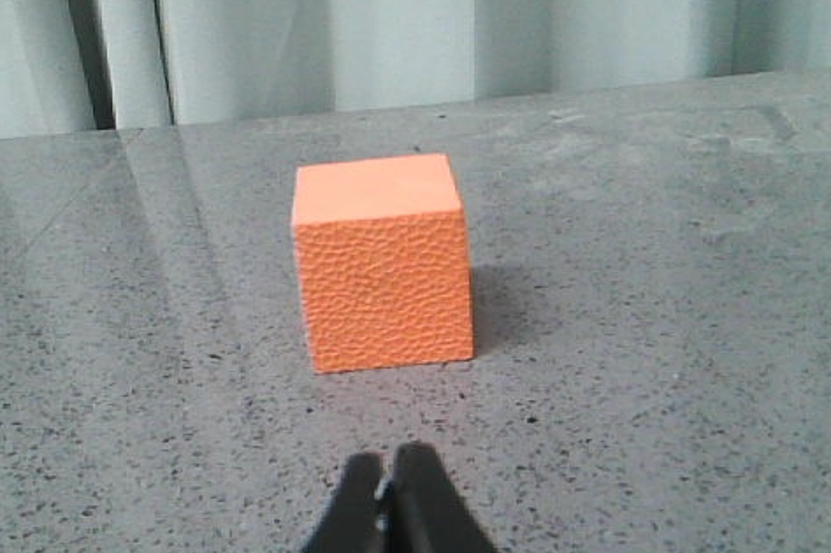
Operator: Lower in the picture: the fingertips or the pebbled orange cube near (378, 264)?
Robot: the fingertips
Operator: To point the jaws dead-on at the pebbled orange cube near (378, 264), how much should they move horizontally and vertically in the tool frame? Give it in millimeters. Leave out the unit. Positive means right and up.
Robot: [-7, -29]
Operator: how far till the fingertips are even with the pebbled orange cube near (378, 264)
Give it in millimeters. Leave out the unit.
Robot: 181
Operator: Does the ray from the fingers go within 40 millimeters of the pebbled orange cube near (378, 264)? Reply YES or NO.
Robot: YES
